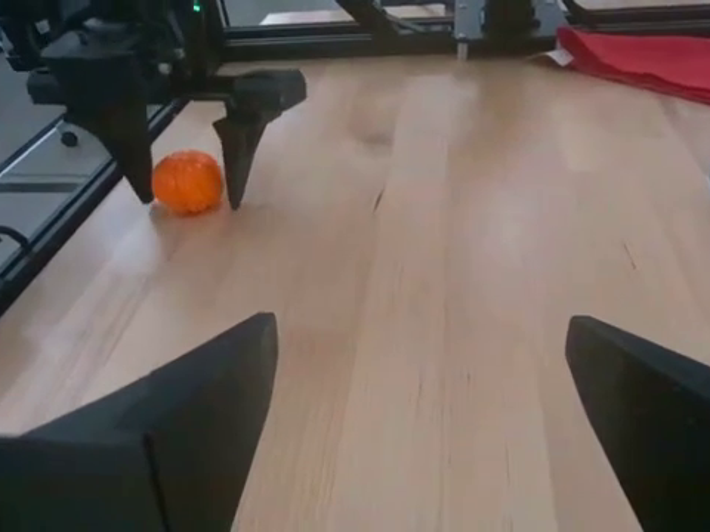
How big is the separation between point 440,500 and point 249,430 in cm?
14.3

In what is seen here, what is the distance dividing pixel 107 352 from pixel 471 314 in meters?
0.210

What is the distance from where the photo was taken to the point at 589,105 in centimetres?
42.9

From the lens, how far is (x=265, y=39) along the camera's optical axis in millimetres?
599

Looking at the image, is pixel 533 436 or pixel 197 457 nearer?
pixel 197 457

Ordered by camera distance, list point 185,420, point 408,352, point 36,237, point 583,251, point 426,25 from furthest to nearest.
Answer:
point 426,25 → point 36,237 → point 583,251 → point 408,352 → point 185,420

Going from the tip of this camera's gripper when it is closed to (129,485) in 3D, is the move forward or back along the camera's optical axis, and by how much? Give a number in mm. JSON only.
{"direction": "back", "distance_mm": 53}

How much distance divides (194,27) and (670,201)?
34.8cm

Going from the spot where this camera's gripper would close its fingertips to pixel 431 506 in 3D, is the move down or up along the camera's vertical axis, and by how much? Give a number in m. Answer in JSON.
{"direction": "down", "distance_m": 0.082}

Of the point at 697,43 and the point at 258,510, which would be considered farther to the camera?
the point at 697,43

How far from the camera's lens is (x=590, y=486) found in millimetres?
196

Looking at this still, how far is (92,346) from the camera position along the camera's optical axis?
0.950 ft

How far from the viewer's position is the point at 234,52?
1.973ft

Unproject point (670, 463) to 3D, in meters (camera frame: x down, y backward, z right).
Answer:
(0.031, -0.073, 0.050)

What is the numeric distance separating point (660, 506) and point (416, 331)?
19.2 centimetres

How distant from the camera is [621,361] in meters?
0.084

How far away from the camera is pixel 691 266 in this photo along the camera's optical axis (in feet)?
0.899

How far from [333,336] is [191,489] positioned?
8.02 inches

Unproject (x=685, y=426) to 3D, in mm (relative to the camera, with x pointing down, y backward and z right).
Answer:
(24, -69, 50)

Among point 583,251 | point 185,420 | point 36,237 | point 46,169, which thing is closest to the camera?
point 185,420

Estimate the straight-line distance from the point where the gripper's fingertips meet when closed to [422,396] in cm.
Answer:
13.8

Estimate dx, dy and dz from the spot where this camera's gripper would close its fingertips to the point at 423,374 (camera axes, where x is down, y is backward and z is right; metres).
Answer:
(0.038, -0.138, 0.019)

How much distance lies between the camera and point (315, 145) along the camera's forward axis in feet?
1.414

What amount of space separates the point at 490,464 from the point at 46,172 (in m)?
2.564

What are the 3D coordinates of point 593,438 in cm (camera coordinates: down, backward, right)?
(7.8, -21.0, 10.8)

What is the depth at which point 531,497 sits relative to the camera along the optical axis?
19.6 centimetres
